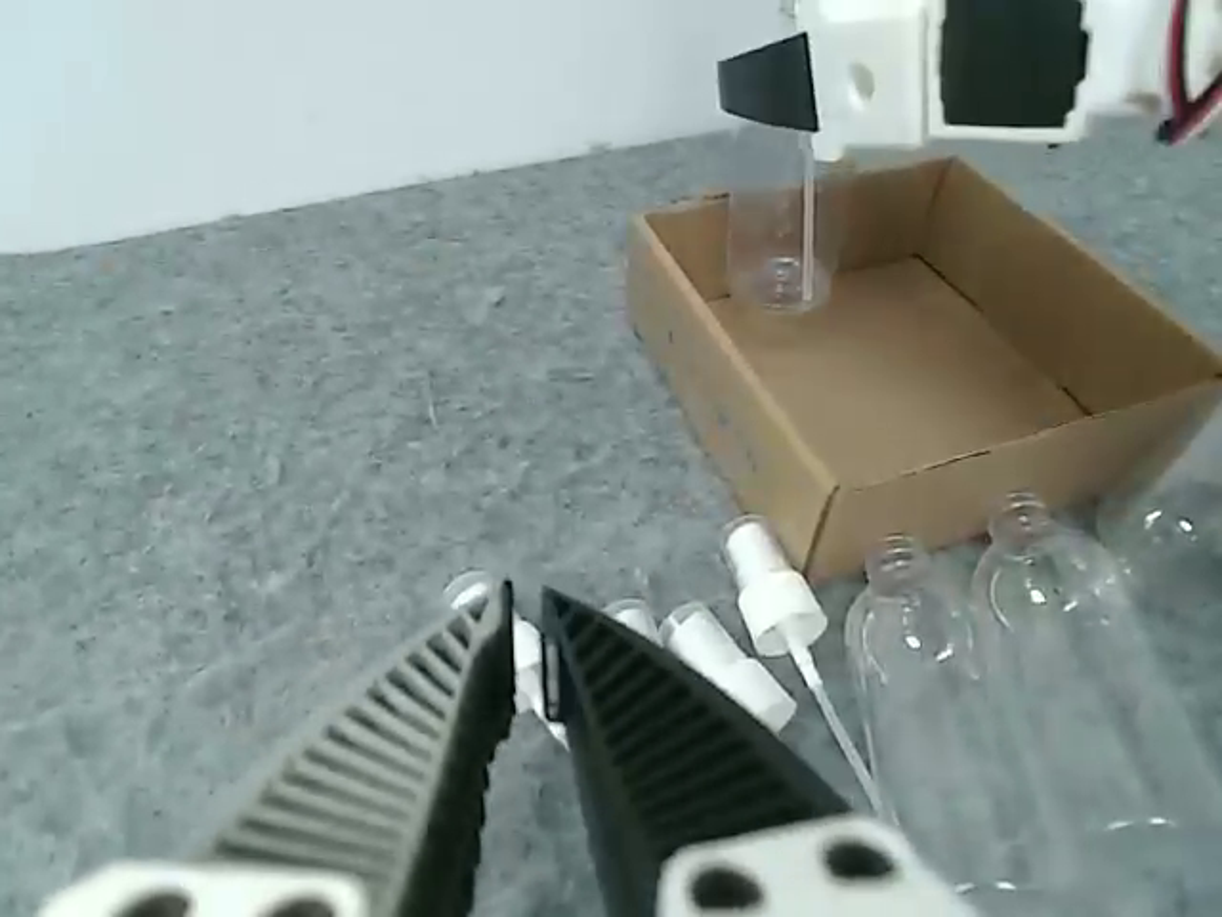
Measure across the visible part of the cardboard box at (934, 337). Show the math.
Real size ≈ 18.3 cm
Edges: (685, 411), (1124, 282)
Apparent size = √((1124 - 685)² + (411 - 282)²) = 458 px
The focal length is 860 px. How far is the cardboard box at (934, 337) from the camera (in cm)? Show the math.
Depth = focal length · real size / apparent size = 860 · 18.3 / 458 = 34.4 cm
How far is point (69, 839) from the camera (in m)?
0.244
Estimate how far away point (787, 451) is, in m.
0.286
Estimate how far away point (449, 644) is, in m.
0.111
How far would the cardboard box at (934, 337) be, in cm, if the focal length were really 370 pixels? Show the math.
Depth = focal length · real size / apparent size = 370 · 18.3 / 458 = 14.8 cm
